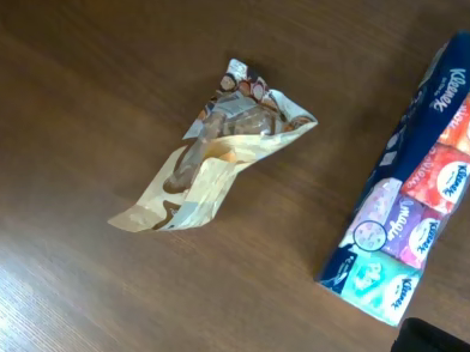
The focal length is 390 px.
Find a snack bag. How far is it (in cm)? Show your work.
Position in the image: (252, 121)
Opposite edges: (170, 229), (275, 90)
Apparent span = √((275 - 170)² + (229 - 90)²) = 174 px
Actual span ≈ 16.6 cm
Depth = focal length × actual span / apparent span = 390 × 16.6 / 174 = 37.2 cm
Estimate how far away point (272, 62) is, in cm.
42.9
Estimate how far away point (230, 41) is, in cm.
43.9
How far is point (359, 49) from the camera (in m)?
0.417
